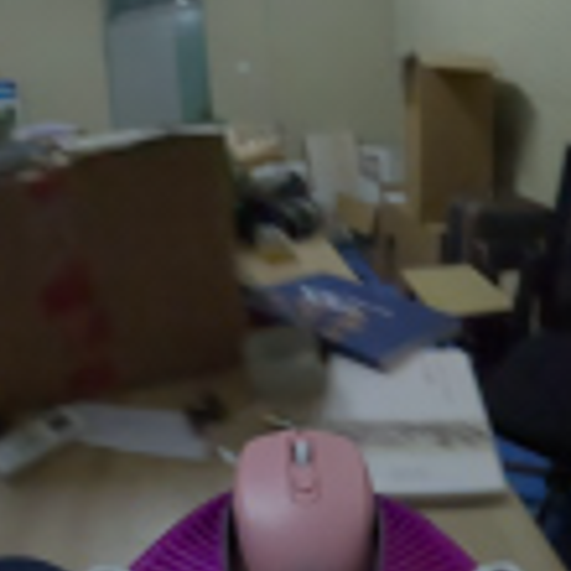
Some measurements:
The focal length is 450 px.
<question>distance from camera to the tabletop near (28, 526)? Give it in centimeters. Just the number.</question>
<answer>35.6</answer>
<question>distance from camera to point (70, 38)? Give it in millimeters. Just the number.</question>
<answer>3153</answer>
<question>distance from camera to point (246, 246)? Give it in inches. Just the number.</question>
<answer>45.2</answer>
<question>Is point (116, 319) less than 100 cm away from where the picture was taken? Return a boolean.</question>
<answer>True</answer>
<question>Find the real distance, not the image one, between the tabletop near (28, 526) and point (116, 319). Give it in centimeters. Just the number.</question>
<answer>27.6</answer>
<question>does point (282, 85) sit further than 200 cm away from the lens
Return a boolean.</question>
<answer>True</answer>
